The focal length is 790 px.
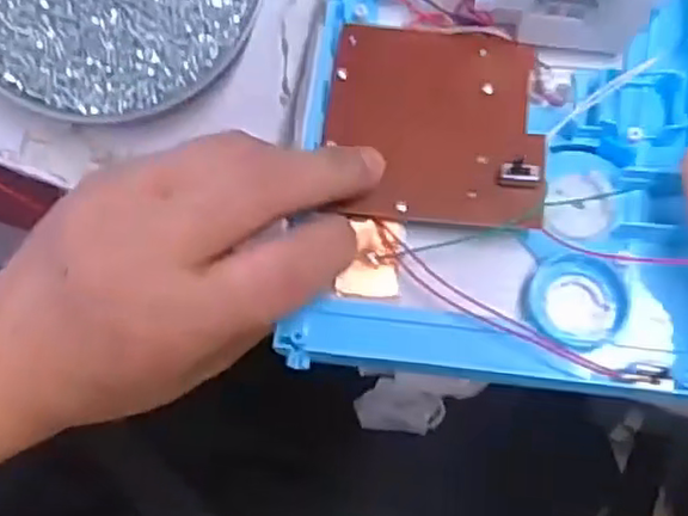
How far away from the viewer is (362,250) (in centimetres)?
25.8

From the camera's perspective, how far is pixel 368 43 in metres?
0.279

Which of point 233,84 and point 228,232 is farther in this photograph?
point 233,84

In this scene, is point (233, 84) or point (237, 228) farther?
point (233, 84)

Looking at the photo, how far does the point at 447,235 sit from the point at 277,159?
0.066m

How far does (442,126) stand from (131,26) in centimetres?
14.2

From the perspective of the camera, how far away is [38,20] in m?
0.323

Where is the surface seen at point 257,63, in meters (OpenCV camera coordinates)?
(-0.037, -0.083, 0.332)

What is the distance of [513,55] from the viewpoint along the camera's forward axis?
272mm

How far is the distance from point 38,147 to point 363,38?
155 mm

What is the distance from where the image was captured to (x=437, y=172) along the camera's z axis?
0.260 metres

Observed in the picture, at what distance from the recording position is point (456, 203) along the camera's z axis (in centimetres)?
25.5

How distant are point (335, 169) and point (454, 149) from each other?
0.049 m

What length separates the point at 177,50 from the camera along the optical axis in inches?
12.56

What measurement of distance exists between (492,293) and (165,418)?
20.3 cm

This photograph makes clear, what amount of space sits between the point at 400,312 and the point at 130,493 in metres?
0.200

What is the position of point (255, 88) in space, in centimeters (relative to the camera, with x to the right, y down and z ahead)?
(-3.8, -7.3, 33.6)

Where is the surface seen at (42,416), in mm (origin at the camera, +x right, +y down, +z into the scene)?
(-101, 52, 264)

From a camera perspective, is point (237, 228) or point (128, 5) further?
point (128, 5)

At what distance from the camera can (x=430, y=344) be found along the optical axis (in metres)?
0.255

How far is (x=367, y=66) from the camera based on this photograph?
0.277 meters
